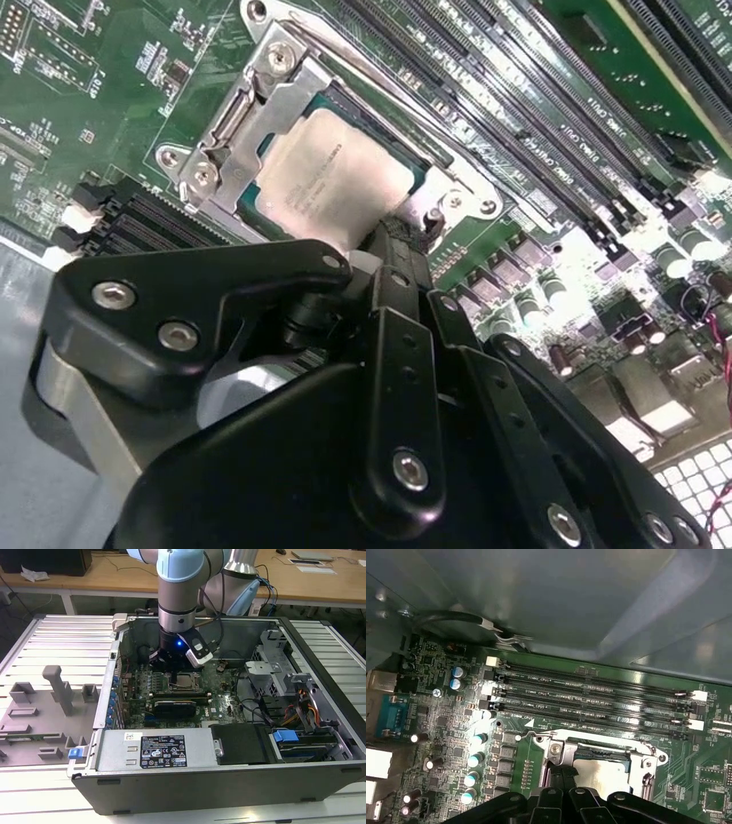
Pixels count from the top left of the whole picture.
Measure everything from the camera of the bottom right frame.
**I'd like to know which is nearer the camera: the cpu at (600,770) or the case wall at (566,601). Answer in JSON.**
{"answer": "case wall"}

**Now determine: the motherboard at (440,721) or the surface at (563,570), which is farther from the camera? Answer in JSON.**
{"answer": "motherboard at (440,721)"}

**Depth estimate for the surface at (679,675), please. (in inches) Answer in JSON.**
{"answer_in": 6.7}

